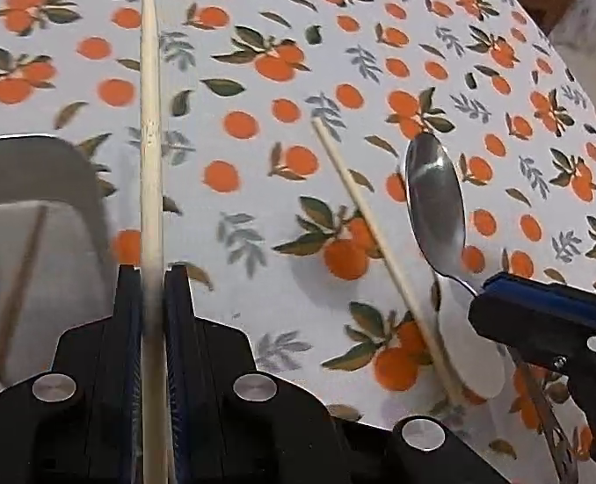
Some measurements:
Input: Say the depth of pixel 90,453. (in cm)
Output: The depth is 7.0 cm.
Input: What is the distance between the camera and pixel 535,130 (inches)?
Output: Pixel 535,130 sits about 16.8 in away.
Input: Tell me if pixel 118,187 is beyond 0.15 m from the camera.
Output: Yes
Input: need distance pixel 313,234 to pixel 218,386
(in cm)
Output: I'd say 21.9 cm.
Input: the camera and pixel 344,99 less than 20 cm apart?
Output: No
